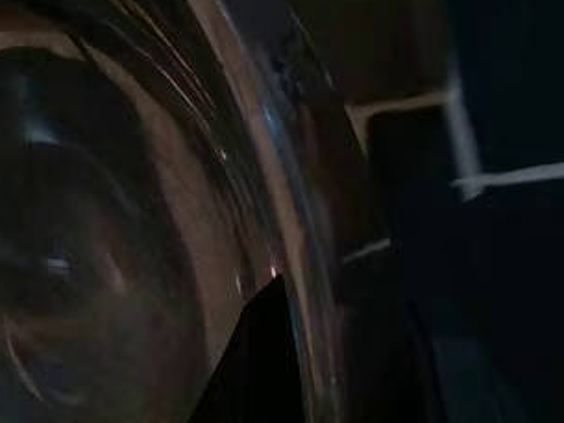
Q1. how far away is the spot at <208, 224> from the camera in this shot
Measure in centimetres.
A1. Its depth is about 11.4 cm.

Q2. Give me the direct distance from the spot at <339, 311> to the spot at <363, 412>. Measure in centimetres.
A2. About 1.0 cm, straight-line.

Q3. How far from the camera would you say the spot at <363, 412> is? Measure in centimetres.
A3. Close to 7.3 cm.

